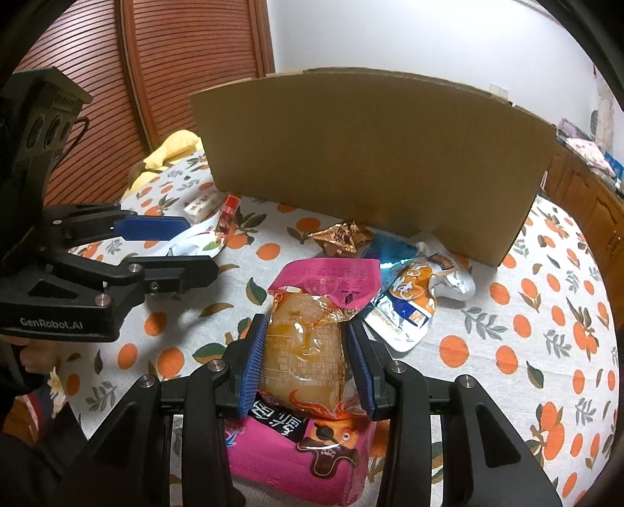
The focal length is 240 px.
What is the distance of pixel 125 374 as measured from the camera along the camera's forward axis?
11.5 centimetres

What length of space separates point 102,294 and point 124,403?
0.136 feet

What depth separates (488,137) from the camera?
0.096 m

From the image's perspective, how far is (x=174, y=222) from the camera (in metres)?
0.161

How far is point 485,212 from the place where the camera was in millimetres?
129

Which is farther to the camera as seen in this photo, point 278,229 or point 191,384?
point 278,229

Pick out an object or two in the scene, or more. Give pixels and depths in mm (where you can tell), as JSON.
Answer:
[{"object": "pink packet", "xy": [304, 452], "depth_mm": 67}, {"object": "bronze foil wrapper", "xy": [341, 236], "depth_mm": 160}, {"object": "silver-and-orange pouch", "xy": [413, 308], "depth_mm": 129}, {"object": "blue foil packet", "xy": [390, 254]}]

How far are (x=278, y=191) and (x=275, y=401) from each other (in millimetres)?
184

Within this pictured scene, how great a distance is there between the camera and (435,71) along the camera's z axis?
1215 millimetres

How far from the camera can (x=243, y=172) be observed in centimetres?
22.5

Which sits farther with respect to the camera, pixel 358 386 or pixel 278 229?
pixel 278 229

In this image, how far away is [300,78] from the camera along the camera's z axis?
12.8 cm

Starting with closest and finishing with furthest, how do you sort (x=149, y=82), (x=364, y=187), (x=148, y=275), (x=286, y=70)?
(x=148, y=275) → (x=364, y=187) → (x=149, y=82) → (x=286, y=70)

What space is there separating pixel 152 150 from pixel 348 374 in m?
0.906

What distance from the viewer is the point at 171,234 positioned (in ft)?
0.532

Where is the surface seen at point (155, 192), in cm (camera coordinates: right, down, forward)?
(-22.7, -9.9, 30.1)

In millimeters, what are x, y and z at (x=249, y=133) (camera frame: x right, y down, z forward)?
(-49, -109, 185)

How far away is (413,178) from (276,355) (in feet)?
0.450
